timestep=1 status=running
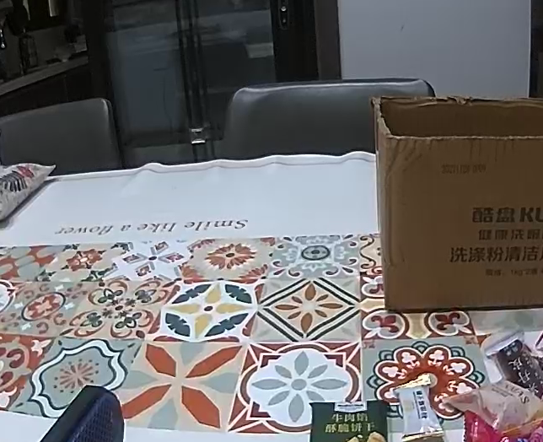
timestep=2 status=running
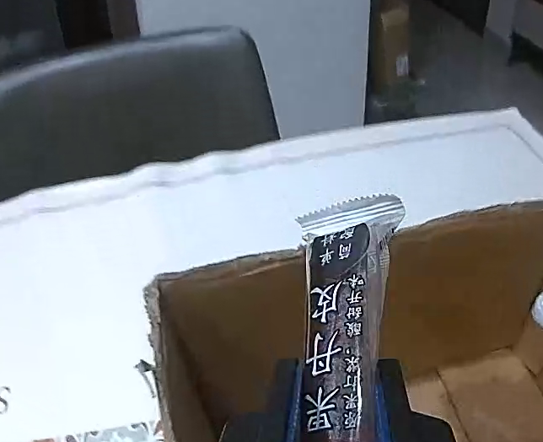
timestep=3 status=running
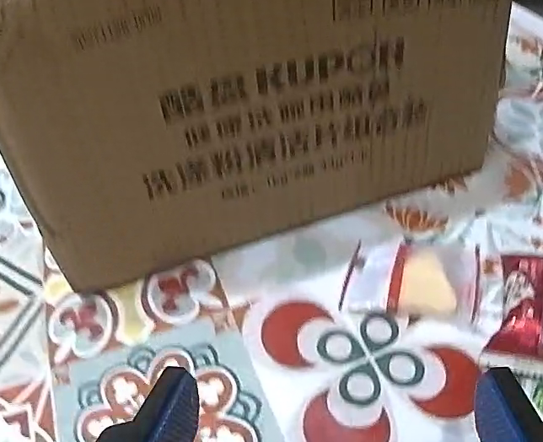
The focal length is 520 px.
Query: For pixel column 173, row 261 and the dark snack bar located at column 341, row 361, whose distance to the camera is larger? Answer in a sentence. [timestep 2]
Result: Pixel column 173, row 261 is the more distant one.
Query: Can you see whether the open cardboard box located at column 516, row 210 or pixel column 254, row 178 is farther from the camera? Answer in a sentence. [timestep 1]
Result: It would be pixel column 254, row 178.
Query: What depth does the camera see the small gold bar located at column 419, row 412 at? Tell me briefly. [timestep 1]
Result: About 302 millimeters.
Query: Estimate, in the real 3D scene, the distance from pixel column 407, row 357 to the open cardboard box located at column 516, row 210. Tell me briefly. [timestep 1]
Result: Just about 139 millimeters.
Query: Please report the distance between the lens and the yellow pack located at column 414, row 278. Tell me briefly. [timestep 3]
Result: Looks like 220 millimeters.
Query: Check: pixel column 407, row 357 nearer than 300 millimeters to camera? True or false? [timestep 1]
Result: False
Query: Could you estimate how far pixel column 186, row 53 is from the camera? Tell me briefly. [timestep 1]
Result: Looks like 1669 millimeters.
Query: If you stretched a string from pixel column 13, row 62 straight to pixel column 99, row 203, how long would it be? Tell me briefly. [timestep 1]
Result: Somewhere around 2794 millimeters.
